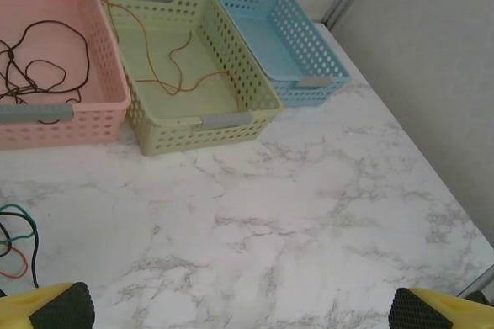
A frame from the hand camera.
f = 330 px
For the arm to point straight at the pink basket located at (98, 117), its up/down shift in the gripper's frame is 2.7 centimeters down.
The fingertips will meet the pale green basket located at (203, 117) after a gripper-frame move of 5.2 centimeters to the left, 3.6 centimeters down and 34.1 centimeters forward.
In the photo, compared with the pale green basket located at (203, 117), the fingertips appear lower.
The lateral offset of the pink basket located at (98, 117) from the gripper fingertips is 16.9 centimeters to the left.
